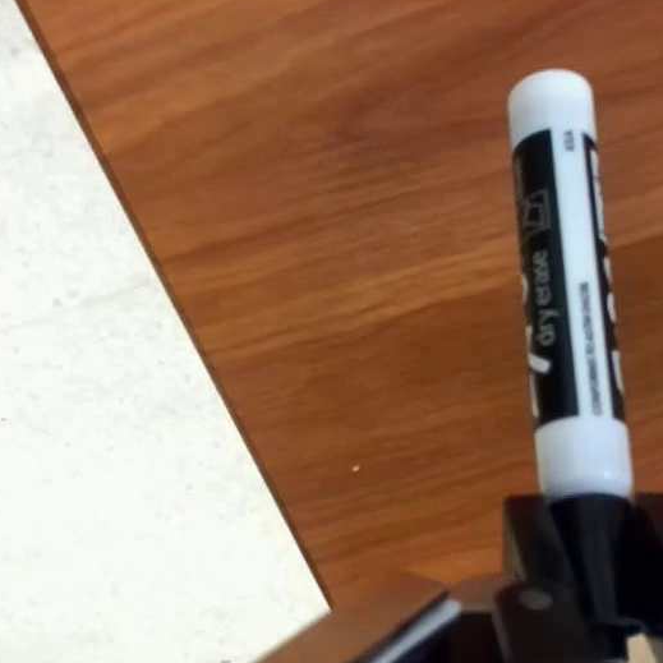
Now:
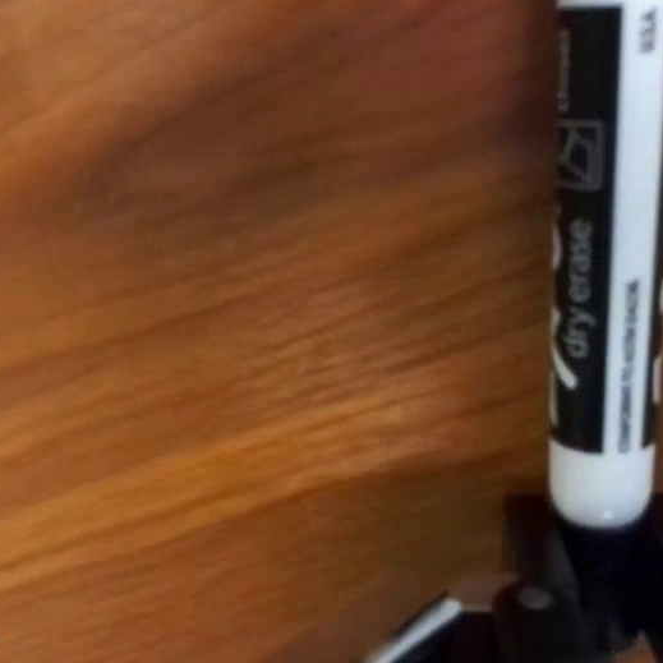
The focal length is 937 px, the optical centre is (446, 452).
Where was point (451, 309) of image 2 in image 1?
hidden
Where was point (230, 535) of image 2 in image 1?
[394, 328]
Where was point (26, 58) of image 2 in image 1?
[334, 59]
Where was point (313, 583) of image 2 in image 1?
[437, 361]
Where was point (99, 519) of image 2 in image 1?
[322, 314]
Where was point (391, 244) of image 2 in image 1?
[505, 167]
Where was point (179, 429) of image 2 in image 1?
[376, 263]
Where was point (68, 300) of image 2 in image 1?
[330, 186]
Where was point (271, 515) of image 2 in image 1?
[419, 317]
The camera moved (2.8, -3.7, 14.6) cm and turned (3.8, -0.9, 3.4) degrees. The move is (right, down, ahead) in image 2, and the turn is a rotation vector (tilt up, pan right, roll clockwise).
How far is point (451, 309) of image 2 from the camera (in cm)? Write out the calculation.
Match in image 1: hidden, so can't triangulate
Estimated depth: about 16.1 cm
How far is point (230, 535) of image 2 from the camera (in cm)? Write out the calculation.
Match in image 1: (394, 328)
Lens distortion: small
Corrected for the turn = (394, 328) rotated by (-3.8, 0.9, -3.4) degrees = (404, 394)
Disparity in x = 404 - 230 = 174 px
Pixels from centre = 404 - 446 = -42 px
Depth = (focal length * move right - pixels from centre * move ahead) / disparity = (937 * 2.8 - (-42) * 14.6) / 174 = (2623.6 - (-613.2)) / 174 = 3236.8 / 174 = 18.6 cm
